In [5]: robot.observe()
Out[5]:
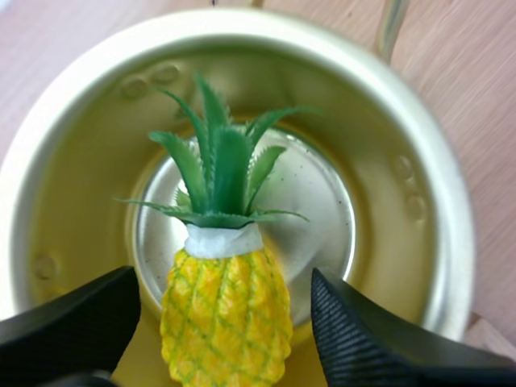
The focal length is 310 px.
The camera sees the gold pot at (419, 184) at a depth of 10 cm.
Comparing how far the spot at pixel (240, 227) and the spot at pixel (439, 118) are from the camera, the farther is the spot at pixel (439, 118).
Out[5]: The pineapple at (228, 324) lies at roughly 10 cm from the camera.
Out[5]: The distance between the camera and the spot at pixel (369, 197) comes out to 15 cm.
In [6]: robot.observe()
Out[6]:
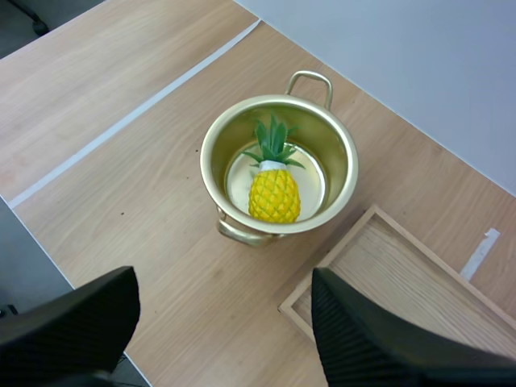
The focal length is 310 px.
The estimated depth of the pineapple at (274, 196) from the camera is 33 cm.
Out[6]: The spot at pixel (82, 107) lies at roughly 43 cm from the camera.
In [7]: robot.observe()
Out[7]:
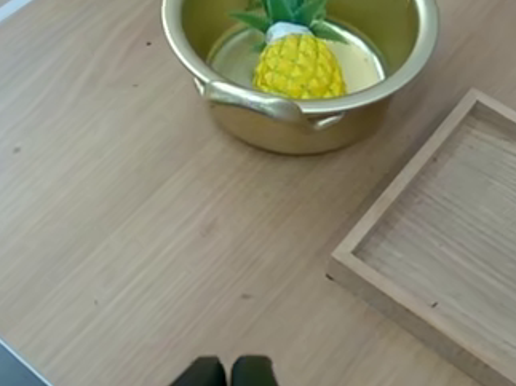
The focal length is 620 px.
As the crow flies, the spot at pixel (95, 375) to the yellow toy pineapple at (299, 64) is 21 cm.
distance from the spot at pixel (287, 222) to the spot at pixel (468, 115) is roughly 14 cm
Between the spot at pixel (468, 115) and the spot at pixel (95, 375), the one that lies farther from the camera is the spot at pixel (468, 115).
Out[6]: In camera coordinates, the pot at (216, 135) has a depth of 34 cm.
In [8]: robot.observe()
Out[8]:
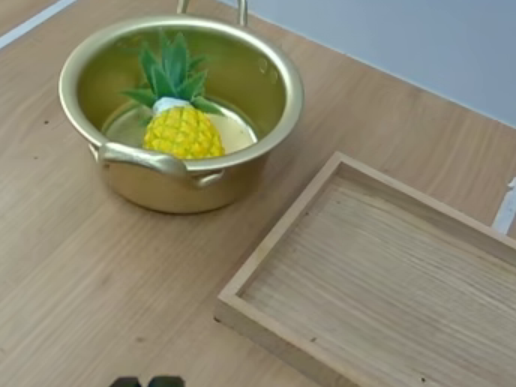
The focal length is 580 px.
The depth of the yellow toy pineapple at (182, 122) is 40 cm.
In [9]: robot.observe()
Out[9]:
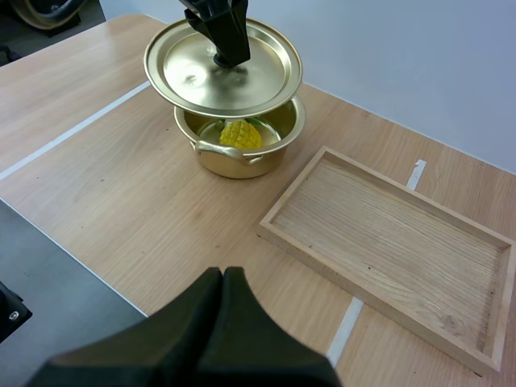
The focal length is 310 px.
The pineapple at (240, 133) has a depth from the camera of 39 cm.
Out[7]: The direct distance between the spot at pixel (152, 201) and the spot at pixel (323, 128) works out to 12 cm.
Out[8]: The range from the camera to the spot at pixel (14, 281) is 36 cm.
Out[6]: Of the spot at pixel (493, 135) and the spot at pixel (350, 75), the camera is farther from the spot at pixel (350, 75).
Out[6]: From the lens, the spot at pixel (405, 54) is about 37 cm away.
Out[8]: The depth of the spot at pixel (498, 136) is 51 cm.
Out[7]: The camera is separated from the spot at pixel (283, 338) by 34 cm.
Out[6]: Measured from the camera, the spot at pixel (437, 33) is 33 cm away.
